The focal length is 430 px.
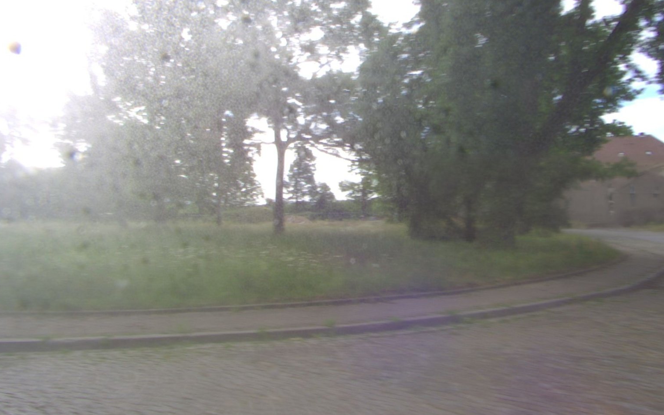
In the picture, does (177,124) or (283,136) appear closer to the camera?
(177,124)

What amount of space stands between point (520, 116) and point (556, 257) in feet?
16.0

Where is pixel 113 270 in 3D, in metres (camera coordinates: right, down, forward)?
(-4.04, 1.13, 7.95)

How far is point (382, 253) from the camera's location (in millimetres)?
12852

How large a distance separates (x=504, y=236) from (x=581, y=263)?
9.54ft

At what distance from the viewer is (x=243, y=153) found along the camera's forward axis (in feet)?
88.7

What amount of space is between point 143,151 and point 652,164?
87.6 metres

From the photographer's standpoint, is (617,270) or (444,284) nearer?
(444,284)

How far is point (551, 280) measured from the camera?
984 centimetres

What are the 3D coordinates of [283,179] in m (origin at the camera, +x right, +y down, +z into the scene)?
(-2.65, -1.46, 23.54)

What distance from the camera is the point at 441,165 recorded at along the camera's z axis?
55.9ft

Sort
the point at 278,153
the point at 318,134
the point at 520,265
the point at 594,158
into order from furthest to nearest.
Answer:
the point at 318,134
the point at 278,153
the point at 594,158
the point at 520,265

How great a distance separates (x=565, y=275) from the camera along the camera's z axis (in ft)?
33.7

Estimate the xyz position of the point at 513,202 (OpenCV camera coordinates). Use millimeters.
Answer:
(6095, -173, 14318)

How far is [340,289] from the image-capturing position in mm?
7707

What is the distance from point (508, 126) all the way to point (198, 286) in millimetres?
6979

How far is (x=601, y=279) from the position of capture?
1020 centimetres

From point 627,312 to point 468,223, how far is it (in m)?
14.2

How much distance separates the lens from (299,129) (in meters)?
23.8

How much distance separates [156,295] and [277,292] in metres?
2.06

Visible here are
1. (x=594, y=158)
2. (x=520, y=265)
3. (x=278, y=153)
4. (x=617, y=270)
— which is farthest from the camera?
(x=278, y=153)

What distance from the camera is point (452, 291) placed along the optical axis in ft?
27.5

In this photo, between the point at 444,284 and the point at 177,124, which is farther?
the point at 177,124
